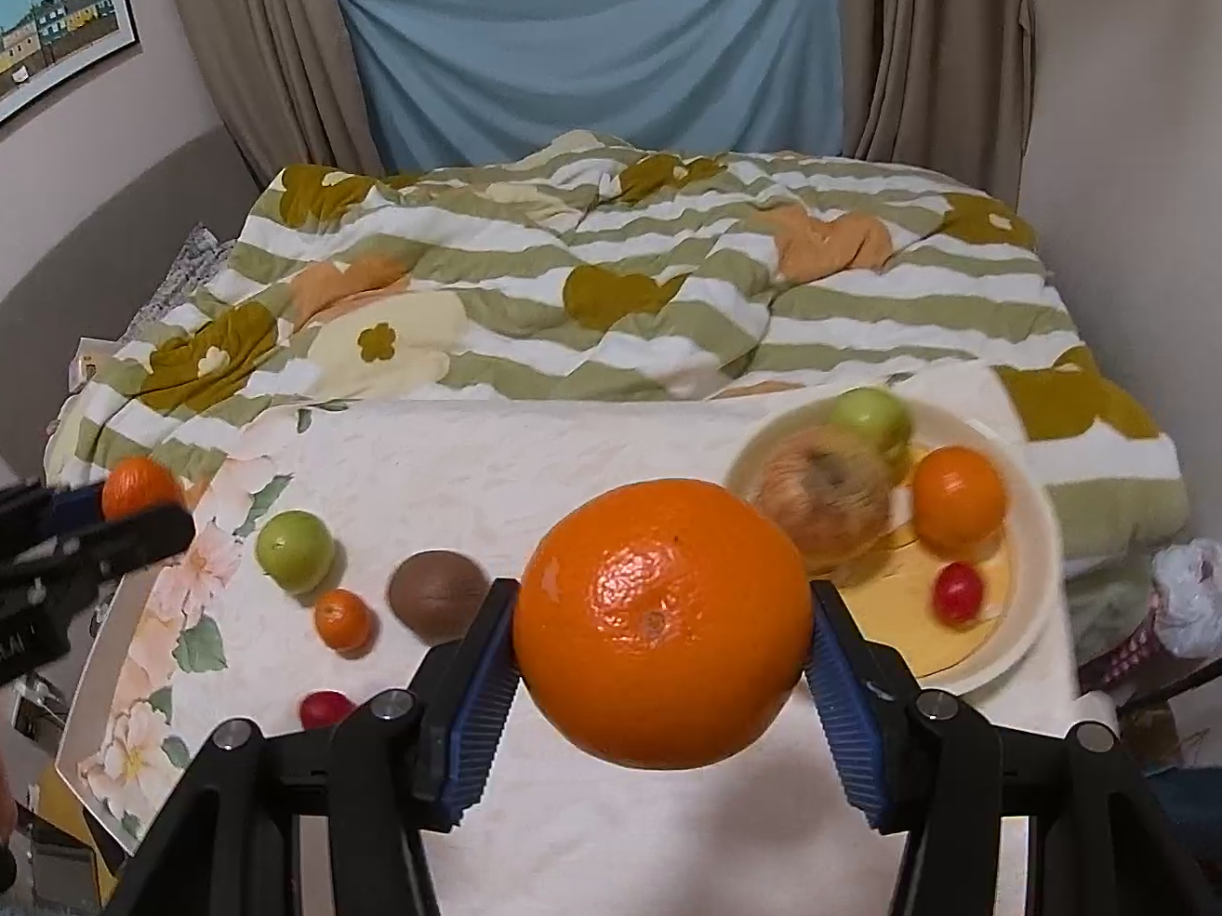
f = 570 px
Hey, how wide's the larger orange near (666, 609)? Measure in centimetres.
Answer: It's about 5.4 centimetres across.
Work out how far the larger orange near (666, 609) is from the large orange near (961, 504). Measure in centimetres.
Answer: That's roughly 23.8 centimetres.
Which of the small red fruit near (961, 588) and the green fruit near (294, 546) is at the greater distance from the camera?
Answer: The farther one is the green fruit.
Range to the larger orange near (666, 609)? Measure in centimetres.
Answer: It's 9.1 centimetres away.
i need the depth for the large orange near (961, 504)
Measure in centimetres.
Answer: 27.0 centimetres, roughly.
